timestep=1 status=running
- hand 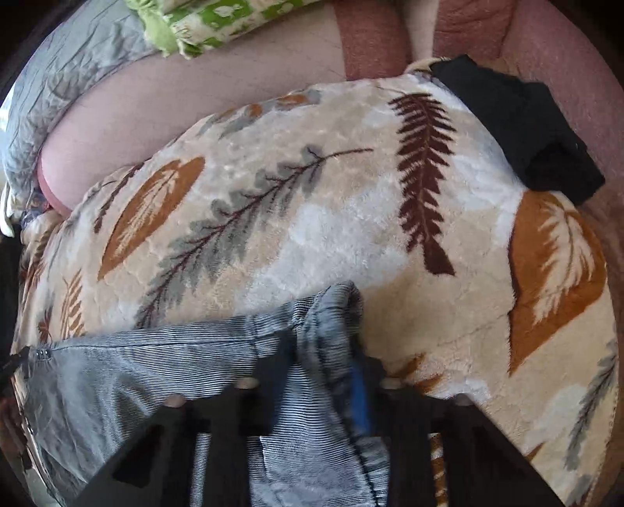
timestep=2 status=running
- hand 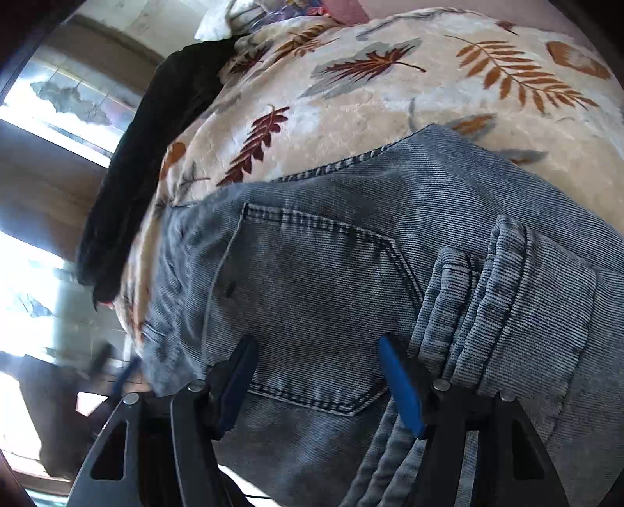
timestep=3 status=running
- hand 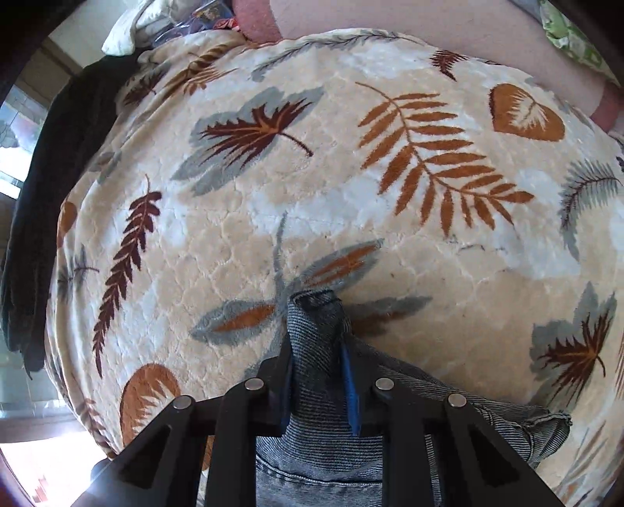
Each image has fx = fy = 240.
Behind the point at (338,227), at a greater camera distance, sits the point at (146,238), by 1.2 in.
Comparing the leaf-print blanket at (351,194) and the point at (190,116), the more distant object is the point at (190,116).
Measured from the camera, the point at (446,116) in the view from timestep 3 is 6.2 in away.
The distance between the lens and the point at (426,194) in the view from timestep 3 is 6.0 in.
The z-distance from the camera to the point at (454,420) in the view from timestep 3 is 2.2 in.
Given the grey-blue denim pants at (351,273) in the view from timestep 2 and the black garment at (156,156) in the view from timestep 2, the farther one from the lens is the black garment.
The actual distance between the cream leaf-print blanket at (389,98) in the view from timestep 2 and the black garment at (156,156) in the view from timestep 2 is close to 17.7 in.
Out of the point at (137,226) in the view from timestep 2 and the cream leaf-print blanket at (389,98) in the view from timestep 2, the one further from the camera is the point at (137,226) in the view from timestep 2.
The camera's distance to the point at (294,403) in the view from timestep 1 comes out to 3.8 in.
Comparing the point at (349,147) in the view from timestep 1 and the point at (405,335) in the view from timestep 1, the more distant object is the point at (349,147) in the view from timestep 1.
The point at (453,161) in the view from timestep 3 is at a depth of 6.0 in.
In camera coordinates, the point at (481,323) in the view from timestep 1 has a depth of 4.3 in.
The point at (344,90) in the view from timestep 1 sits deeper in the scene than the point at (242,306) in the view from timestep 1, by 3.0 in.
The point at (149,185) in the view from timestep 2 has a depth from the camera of 14.6 in.
